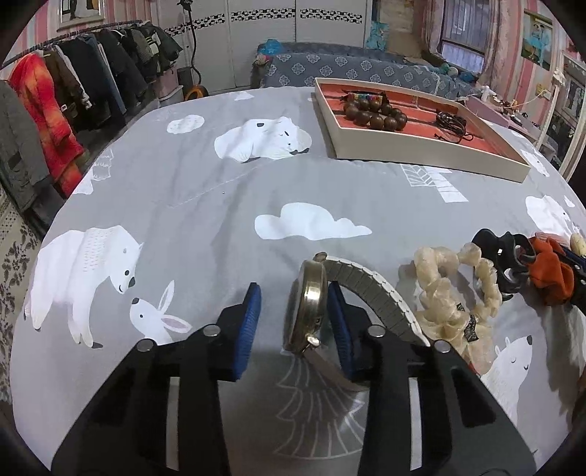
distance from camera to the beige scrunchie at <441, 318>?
90mm or so.
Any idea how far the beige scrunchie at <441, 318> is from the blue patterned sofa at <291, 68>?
Around 1508mm, point to point.
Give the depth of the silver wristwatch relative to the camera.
I'd say 90mm.
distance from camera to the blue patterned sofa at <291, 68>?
Around 1146mm.
